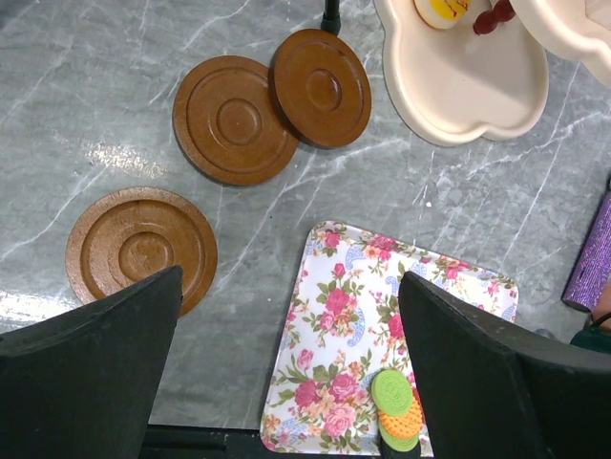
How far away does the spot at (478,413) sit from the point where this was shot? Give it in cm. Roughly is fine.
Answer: Roughly 8 centimeters from the viewpoint.
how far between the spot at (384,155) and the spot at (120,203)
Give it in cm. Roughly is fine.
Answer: I get 26 centimeters.
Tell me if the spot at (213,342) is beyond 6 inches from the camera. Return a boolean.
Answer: true
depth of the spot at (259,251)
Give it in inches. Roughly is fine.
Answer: Depth: 13 inches.
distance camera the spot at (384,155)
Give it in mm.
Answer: The depth is 393 millimeters.
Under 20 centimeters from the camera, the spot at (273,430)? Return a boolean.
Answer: false
